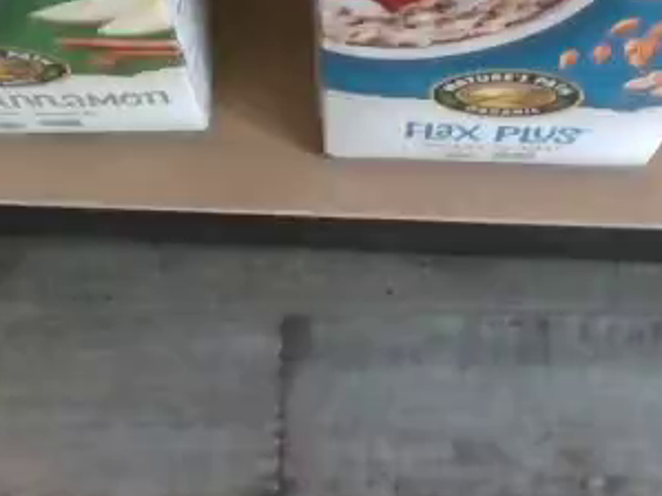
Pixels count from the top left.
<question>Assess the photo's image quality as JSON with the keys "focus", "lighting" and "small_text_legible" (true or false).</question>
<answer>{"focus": "soft and slightly blurry", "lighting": "diffuse and fairly even, with a shadow between the boxes", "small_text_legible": false}</answer>
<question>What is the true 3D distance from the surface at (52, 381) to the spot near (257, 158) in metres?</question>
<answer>0.147 meters</answer>
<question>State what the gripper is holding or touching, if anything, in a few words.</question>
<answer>Nothing; no gripper is visible.</answer>
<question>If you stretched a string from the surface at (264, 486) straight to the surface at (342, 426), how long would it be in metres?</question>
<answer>0.042 meters</answer>
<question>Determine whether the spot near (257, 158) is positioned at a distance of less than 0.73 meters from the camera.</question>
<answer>Yes</answer>
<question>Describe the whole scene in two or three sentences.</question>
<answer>Two cereal-style boxes, both cut off by the top of the frame, stand on a brown shelf-like surface with a dark front edge. The left box is green and white with part of the word "cinnamon" showing, and the right one is a blue and white Nature's Path Organic Flax Plus box. Below the edge is a worn, mottled grey surface with a dark vertical seam.</answer>
